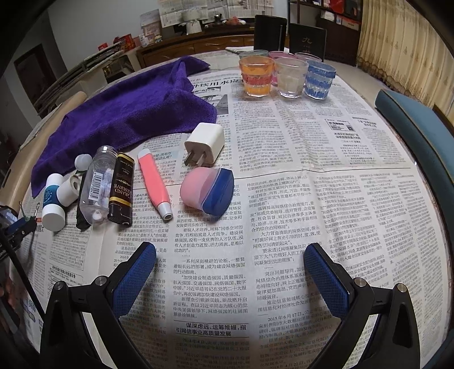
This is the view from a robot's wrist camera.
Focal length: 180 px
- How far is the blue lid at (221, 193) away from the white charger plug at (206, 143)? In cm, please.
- Looks like 4.5 centimeters.
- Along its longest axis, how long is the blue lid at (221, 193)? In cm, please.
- It's 3.3 centimeters long.
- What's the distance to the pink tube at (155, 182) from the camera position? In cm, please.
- Roughly 13.8 centimeters from the viewpoint.
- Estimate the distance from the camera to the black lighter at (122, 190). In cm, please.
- It's roughly 13.3 centimeters from the lens.
